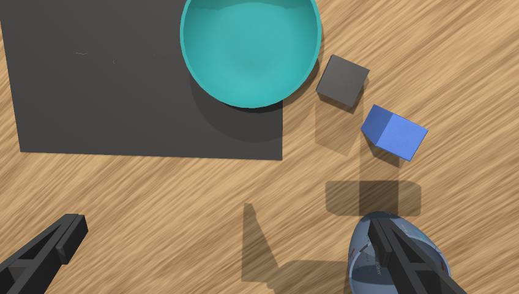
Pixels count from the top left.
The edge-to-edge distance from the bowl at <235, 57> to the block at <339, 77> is 1 centimeter.
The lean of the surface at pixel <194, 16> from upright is 43 deg.
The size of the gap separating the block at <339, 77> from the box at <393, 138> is 2 centimeters.
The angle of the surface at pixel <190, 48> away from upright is 38 deg.
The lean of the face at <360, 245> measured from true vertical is 1 deg.
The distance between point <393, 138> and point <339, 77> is 7 centimeters.
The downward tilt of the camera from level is 75 deg.
